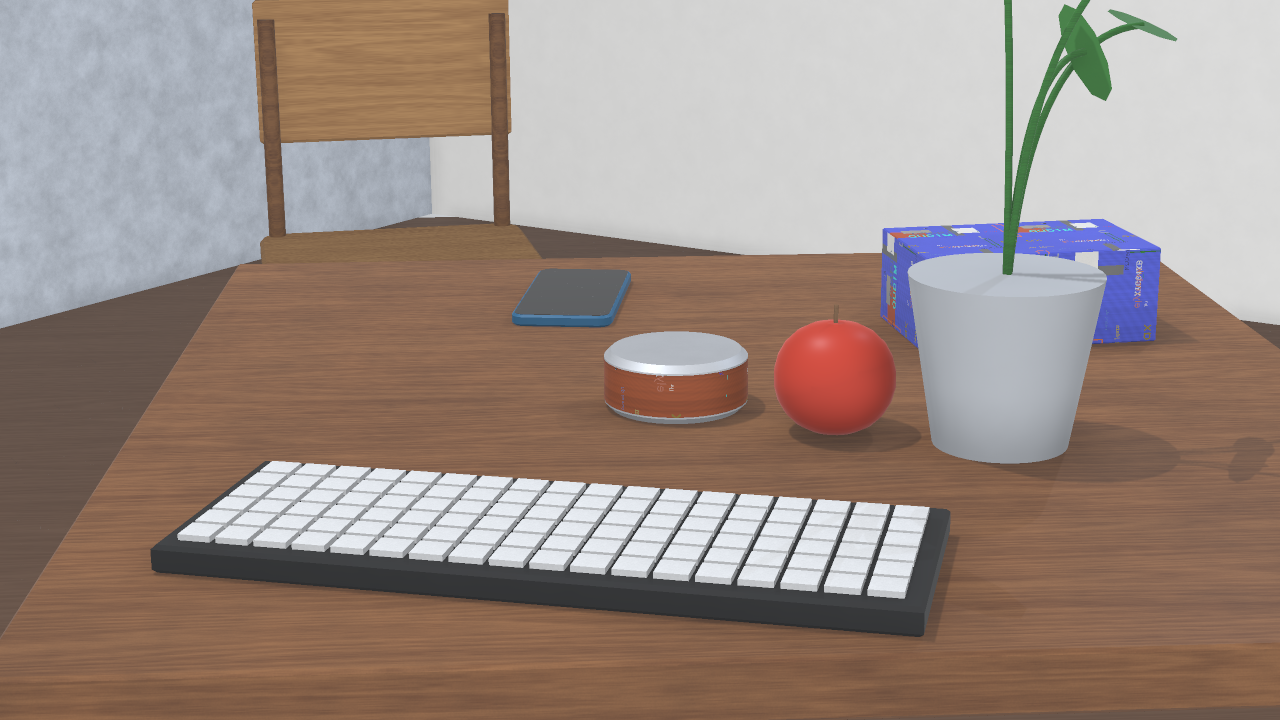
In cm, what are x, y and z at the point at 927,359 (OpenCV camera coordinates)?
(15.6, 0.0, 109.6)

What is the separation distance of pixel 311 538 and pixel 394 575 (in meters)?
0.050

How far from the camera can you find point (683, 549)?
919 millimetres

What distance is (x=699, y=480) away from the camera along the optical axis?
3.492 ft

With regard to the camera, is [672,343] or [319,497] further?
[672,343]

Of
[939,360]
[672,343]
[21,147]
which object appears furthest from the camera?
[21,147]

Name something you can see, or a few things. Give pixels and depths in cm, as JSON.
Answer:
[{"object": "keyboard", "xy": [572, 546], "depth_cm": 92.3}, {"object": "phone", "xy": [572, 298], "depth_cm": 142.1}]

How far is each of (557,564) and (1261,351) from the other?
1.977 ft

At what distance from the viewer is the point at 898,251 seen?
1346 mm

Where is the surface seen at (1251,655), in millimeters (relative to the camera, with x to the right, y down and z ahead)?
(259, 125, 854)

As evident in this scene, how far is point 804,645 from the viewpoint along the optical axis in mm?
856

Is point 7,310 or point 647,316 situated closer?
point 647,316

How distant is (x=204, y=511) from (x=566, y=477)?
0.195 metres

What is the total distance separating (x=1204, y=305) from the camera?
1.423 meters

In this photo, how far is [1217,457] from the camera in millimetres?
1095

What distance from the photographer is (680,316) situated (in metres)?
1.403

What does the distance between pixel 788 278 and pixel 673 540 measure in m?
0.607

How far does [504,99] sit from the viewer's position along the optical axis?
3.397m
